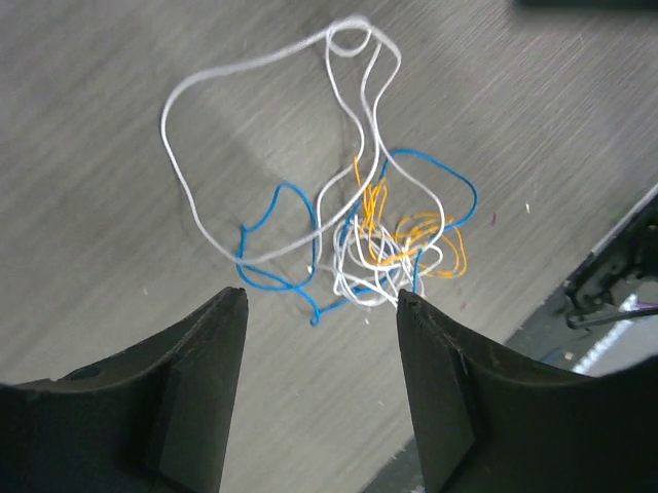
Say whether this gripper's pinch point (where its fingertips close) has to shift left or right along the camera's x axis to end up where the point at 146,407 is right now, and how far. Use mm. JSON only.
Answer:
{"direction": "left", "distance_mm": 27}

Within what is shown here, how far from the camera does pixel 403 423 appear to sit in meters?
0.334

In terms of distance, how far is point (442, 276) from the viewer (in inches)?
11.92

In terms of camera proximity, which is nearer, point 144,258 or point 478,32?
point 144,258

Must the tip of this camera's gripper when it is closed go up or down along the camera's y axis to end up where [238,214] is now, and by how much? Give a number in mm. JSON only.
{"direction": "up", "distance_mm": 37}

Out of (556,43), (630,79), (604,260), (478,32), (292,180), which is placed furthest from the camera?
(604,260)

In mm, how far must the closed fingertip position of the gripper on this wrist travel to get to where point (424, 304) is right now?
41

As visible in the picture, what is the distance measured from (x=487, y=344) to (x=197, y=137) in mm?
172

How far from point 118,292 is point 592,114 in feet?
1.187

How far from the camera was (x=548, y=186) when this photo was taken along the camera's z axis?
321mm

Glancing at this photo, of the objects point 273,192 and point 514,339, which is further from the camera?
point 514,339

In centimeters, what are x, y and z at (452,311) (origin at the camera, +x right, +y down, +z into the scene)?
(9.7, 5.0, 31.9)

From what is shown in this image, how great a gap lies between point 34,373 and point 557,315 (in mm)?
404

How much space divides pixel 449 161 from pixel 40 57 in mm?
231

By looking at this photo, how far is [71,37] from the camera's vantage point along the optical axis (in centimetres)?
17.3

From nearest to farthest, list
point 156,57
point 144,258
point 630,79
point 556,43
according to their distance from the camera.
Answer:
1. point 156,57
2. point 144,258
3. point 556,43
4. point 630,79

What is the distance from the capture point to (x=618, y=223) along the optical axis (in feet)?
1.227

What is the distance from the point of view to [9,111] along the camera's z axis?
17.1 cm

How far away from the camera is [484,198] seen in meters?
0.297

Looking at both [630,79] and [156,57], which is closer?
[156,57]

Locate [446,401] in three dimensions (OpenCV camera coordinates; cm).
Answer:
(2.6, 3.4, 9.1)

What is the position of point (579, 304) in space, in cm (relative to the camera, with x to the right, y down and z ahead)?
(23.4, 5.2, 37.5)

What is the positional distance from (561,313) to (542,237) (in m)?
0.092

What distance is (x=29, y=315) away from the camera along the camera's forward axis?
0.198 m

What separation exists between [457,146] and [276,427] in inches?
9.09

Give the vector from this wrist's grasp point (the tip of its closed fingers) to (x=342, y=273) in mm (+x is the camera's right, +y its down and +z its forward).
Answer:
(12, -2, 112)

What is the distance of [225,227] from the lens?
22.5 centimetres
